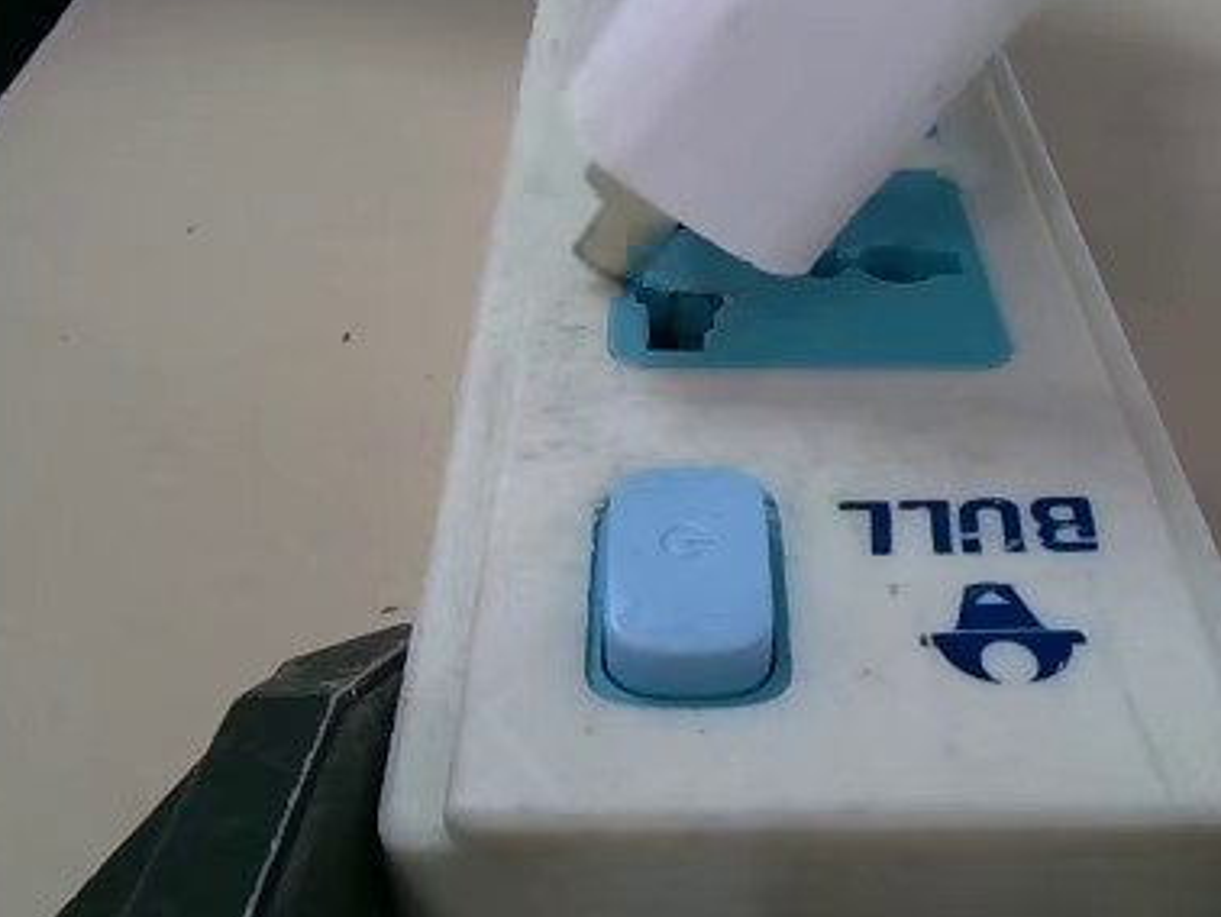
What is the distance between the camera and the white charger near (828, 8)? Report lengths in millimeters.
The white charger near (828, 8) sits about 75 millimeters away.
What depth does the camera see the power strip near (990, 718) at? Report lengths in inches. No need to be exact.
3 inches or so.
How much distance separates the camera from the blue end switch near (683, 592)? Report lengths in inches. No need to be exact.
Its depth is about 3 inches.
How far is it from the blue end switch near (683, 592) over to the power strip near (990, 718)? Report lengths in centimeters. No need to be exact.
Somewhere around 2 centimeters.
